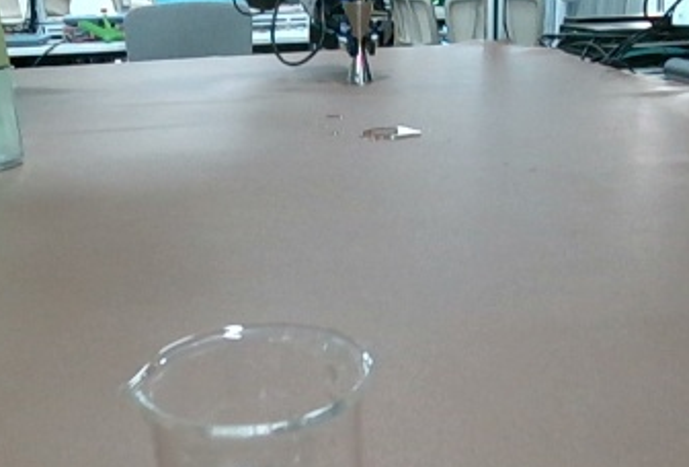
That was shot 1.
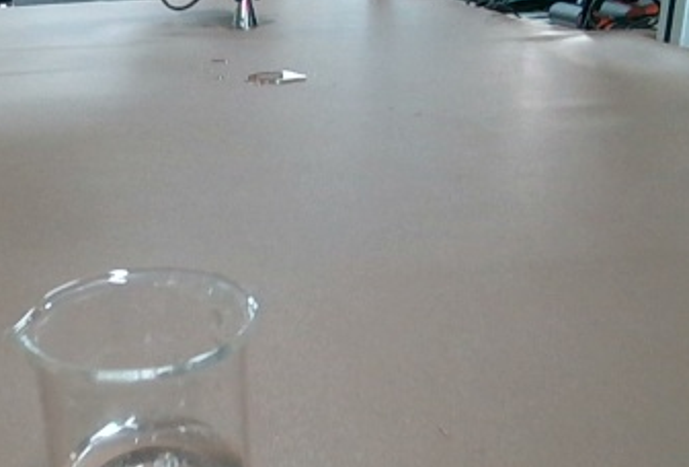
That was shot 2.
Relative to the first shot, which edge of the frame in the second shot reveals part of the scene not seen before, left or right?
Right
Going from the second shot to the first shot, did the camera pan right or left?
Left
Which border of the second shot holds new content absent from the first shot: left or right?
Right
